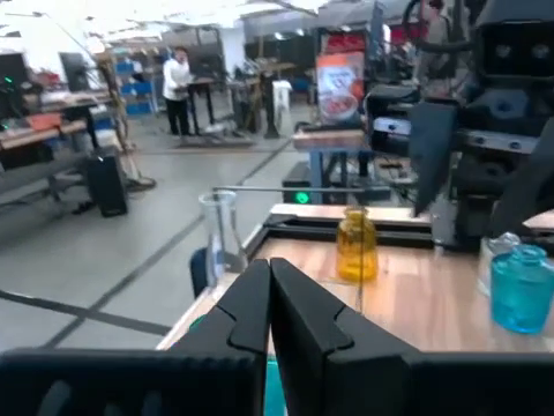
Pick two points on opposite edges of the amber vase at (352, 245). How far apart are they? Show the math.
Real size ≈ 5.9 cm
Endpoints: (337, 245), (376, 245)
Apparent size = 376 - 337 = 39 px
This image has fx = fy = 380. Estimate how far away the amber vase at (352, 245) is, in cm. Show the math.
Depth = focal length · real size / apparent size = 380 · 5.9 / 39 = 57.5 cm
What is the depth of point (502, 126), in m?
0.24
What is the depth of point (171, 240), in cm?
281.7
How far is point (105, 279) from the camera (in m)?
2.40
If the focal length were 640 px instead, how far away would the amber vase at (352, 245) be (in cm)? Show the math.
Depth = focal length · real size / apparent size = 640 · 5.9 / 39 = 96.8 cm
